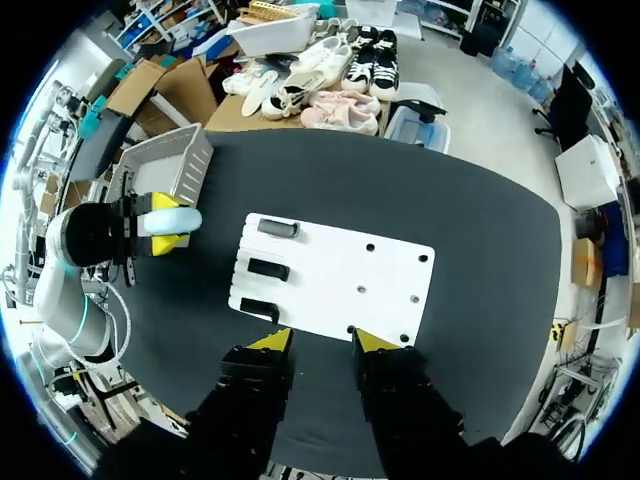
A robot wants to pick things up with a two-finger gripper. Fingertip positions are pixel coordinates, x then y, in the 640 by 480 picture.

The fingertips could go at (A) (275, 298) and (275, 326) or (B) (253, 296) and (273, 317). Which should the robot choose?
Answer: A

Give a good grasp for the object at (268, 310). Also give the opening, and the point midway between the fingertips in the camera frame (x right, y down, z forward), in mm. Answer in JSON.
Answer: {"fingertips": [[260, 320], [266, 293]], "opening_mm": 44, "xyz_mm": [-92, 85, 301]}

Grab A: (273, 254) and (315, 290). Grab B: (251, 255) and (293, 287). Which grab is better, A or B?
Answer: B

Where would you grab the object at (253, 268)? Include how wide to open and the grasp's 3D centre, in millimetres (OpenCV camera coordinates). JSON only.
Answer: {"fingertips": [[269, 283], [275, 255]], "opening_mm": 42, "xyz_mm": [-76, 27, 303]}

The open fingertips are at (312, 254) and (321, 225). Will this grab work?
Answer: No

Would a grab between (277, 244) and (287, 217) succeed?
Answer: Yes

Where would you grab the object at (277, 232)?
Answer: [[279, 244], [285, 217]]

